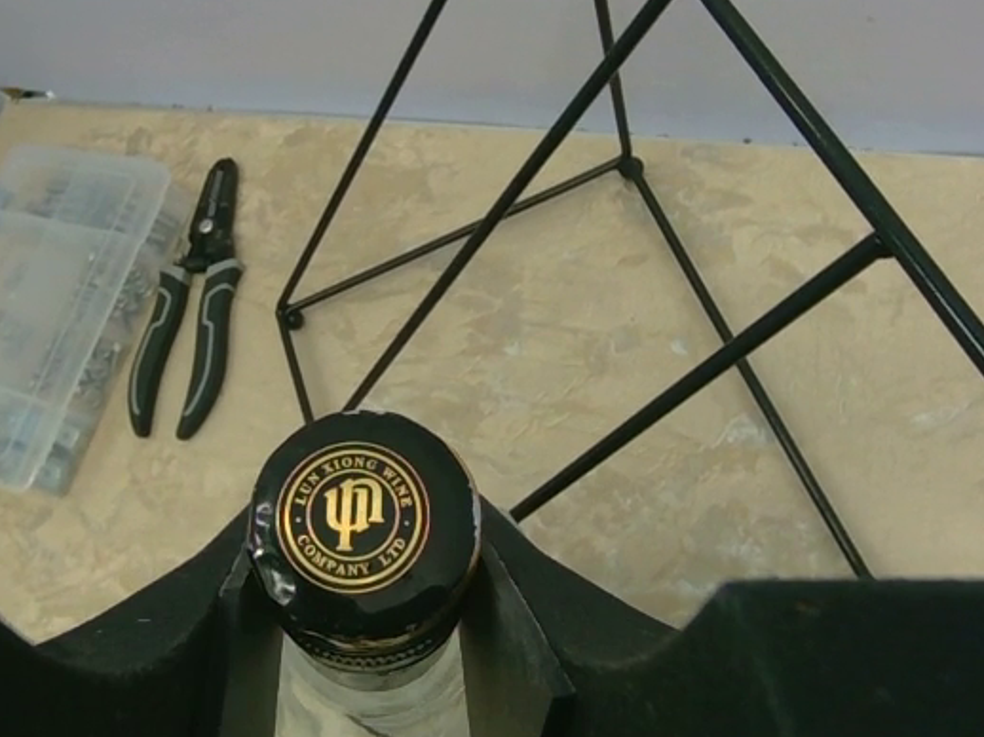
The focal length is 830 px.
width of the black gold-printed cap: 27 mm.
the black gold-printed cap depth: 98 mm.
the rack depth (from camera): 155 mm.
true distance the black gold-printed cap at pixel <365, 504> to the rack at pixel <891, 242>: 119 mm.
